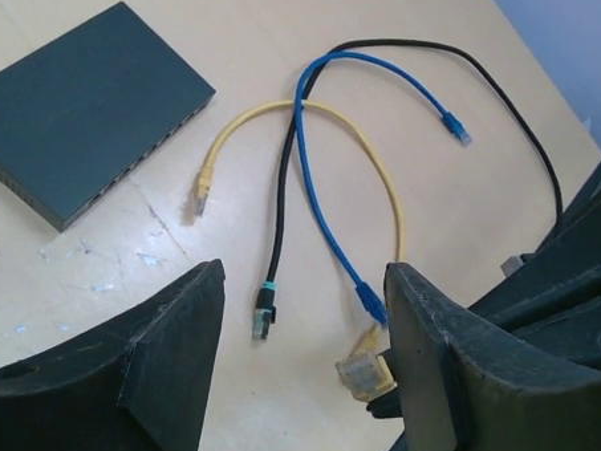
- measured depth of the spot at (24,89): 34 cm
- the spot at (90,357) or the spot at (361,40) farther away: the spot at (361,40)
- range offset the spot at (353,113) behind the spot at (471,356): 43 cm
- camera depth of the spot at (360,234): 47 cm
